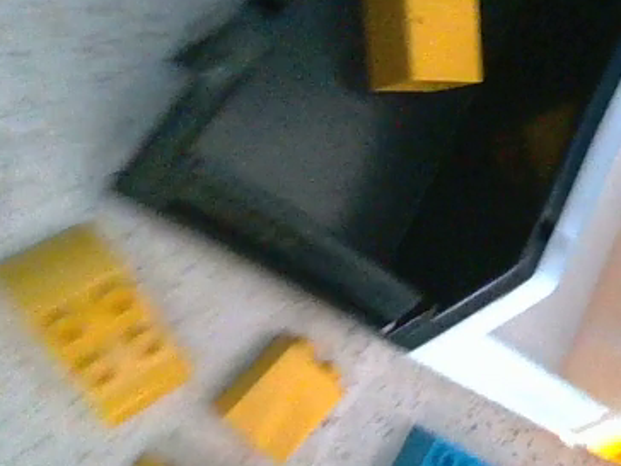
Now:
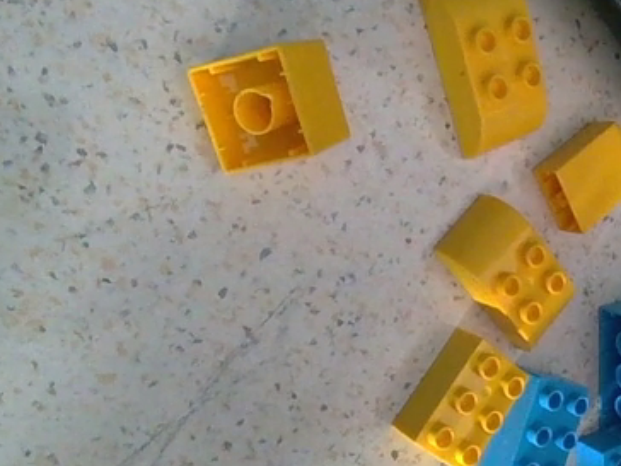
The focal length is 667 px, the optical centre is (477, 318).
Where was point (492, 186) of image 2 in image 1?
[157, 441]
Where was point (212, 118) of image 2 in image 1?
out of view
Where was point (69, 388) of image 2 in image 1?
out of view
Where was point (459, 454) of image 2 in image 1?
out of view
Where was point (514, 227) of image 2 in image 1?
out of view
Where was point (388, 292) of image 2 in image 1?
out of view
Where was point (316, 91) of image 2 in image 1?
out of view
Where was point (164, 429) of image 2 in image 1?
out of view
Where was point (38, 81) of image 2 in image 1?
out of view
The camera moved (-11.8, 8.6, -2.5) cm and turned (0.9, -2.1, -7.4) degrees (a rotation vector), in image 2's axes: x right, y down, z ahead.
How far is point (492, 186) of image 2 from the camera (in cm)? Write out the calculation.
Match in image 1: (157, 441)
Lens distortion: small
Corrected for the turn = (157, 441) rotated by (-0.9, 2.1, 7.4) degrees = (172, 410)
Disparity in x = 172 - 492 = -320 px
Pixels from centre = 172 - 477 = -305 px
Depth = (focal length * move right - pixels from centre * move ahead) / disparity = (667 * (-11.8) - (-305) * (-2.5)) / (-320) = (-7870.6 - 762.5) / (-320) = -8633.1 / (-320) = 27.0 cm
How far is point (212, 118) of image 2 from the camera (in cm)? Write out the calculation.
Match in image 1: out of view, so can't triangulate
Depth by eye ~ 19.4 cm
